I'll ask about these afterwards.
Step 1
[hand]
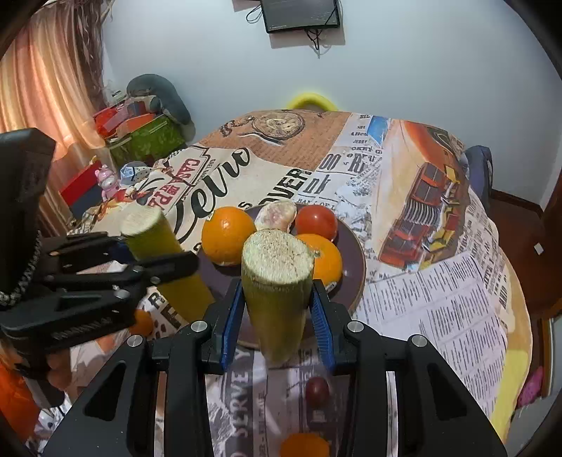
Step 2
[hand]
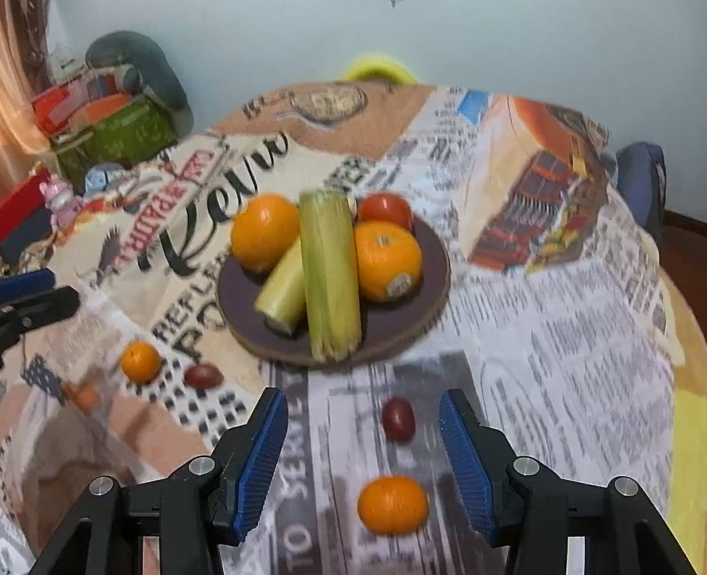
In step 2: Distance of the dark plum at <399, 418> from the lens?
The depth is 0.199 metres.
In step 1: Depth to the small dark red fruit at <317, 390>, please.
Roughly 0.140 metres from the viewpoint.
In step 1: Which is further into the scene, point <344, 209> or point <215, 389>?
It would be point <344, 209>.
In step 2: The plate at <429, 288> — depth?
It's 0.270 metres away.
